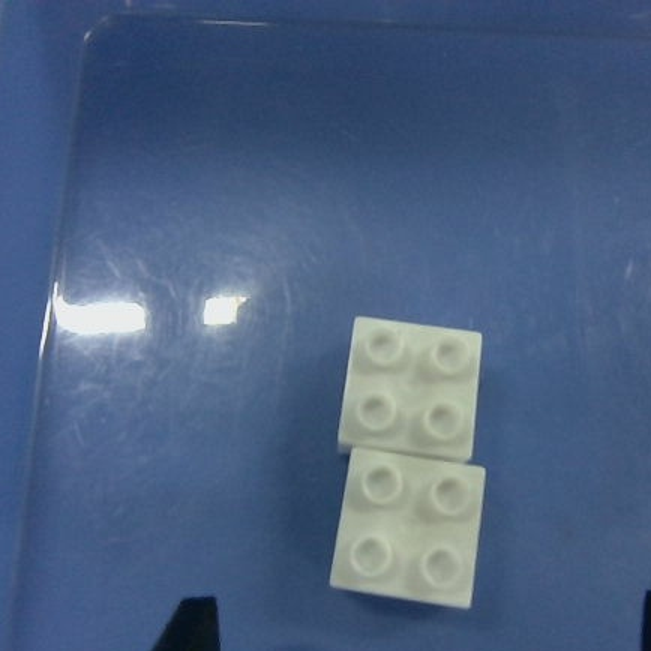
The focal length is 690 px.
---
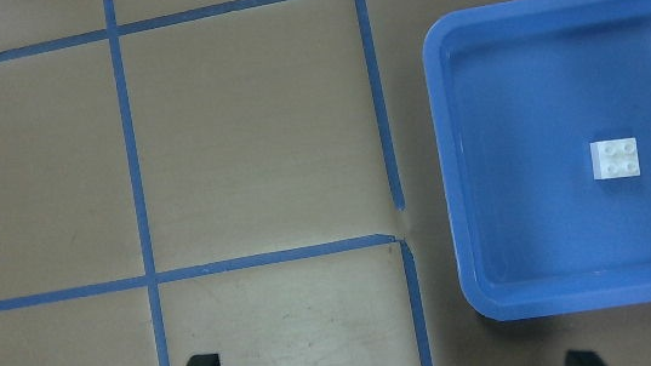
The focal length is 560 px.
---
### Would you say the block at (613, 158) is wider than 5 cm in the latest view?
No.

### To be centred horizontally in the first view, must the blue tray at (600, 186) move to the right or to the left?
Left.

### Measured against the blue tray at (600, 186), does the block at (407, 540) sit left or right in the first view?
Left.

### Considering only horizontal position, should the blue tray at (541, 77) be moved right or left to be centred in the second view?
Left.

